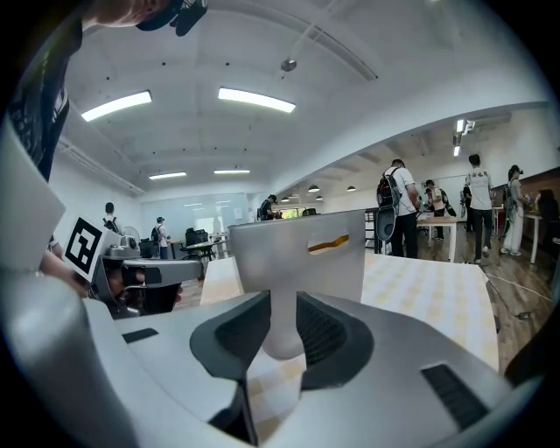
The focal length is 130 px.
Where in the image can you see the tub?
[297, 254]

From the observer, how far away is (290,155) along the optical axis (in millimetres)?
4681

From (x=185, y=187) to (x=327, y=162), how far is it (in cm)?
616.3

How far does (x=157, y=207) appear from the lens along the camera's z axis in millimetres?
4876

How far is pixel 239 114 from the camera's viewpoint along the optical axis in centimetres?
305.0

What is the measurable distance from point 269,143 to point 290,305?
5.61 meters

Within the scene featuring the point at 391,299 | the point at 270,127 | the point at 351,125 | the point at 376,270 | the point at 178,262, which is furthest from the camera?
the point at 270,127

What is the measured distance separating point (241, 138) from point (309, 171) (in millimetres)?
2728

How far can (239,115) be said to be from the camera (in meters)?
3.08

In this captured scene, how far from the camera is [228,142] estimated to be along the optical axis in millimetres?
4225

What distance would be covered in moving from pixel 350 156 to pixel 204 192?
6.11m

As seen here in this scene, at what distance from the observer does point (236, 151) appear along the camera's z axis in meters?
4.91

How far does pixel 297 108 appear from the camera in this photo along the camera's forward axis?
297.1 centimetres

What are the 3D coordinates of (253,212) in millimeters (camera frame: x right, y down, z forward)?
(-1428, -646, 6675)

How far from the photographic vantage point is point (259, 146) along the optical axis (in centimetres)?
480.5

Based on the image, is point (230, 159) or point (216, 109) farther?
point (230, 159)

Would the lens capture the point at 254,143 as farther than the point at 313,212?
Yes

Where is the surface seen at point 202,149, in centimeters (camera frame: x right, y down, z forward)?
(-301.7, -290.8, 423.9)
